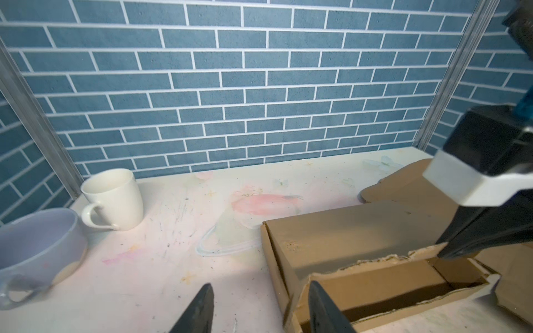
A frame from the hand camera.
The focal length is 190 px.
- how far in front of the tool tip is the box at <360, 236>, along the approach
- 14.8 centimetres
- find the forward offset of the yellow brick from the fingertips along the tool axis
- not in view
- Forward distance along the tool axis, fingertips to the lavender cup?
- 18.8 centimetres
